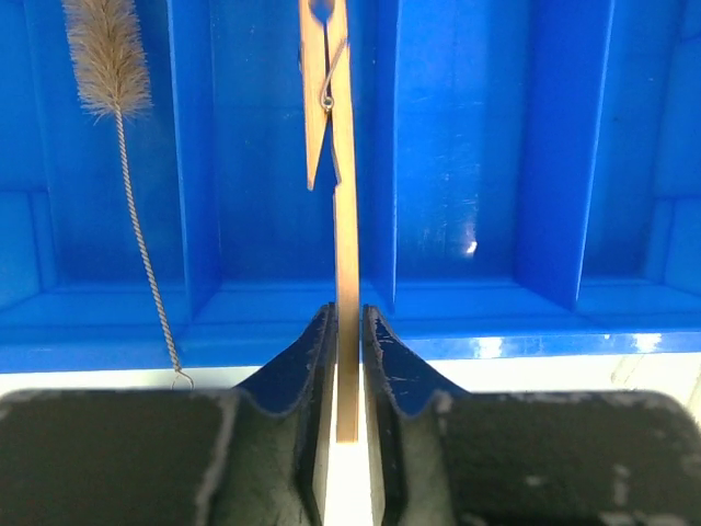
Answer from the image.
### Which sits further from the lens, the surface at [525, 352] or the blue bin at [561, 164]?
It would be the blue bin at [561, 164].

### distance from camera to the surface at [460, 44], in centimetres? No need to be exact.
About 21 cm from the camera.

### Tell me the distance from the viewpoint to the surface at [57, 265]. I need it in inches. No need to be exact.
Close to 8 in.

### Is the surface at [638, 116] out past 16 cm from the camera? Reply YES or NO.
YES

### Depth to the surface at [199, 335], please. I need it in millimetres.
The depth is 156 mm.

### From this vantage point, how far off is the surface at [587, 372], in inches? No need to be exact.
Maybe 10 in.

